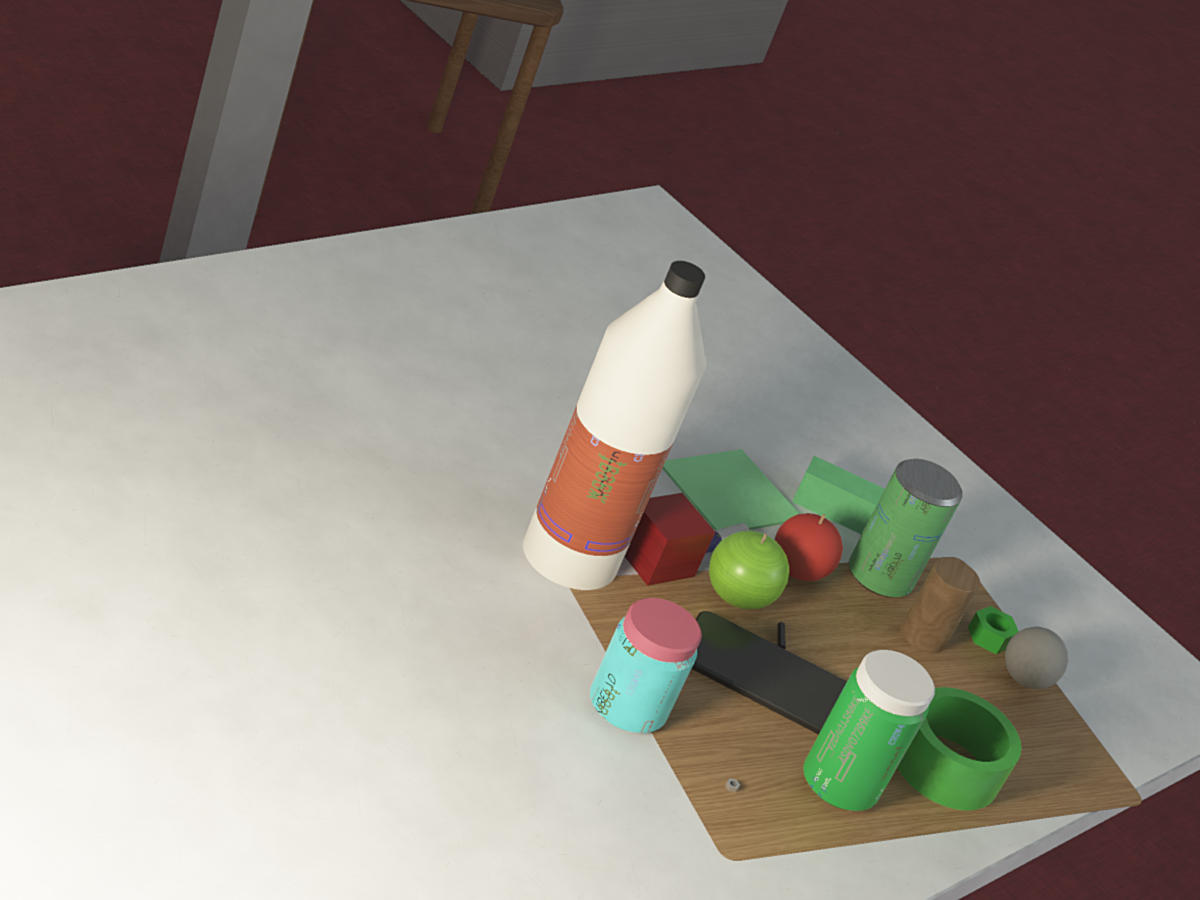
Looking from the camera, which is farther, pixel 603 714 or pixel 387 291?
pixel 387 291

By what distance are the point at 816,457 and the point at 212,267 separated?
61.4cm

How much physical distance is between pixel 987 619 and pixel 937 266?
7.282 feet

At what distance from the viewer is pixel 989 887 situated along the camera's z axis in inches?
110.81

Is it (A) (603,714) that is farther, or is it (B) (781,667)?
(B) (781,667)

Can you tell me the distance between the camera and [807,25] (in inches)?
192.23

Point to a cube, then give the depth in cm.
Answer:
[669,540], 188.0 cm

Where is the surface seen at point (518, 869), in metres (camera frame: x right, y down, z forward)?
(-0.060, 0.311, 1.594)

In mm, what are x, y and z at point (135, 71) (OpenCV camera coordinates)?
(-812, -662, 3757)

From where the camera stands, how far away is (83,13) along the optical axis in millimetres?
3859

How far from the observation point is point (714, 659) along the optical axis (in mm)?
1846

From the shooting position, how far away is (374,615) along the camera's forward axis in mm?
1763

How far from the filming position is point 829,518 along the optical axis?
208.2 centimetres

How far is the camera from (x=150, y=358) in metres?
1.94

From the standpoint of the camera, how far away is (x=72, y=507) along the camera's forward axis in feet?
5.74

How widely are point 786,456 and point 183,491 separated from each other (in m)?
0.63

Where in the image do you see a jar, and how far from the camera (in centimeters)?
(869, 730), 170.4 centimeters

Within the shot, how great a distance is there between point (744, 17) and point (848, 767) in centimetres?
299.5

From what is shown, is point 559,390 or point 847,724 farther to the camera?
point 559,390
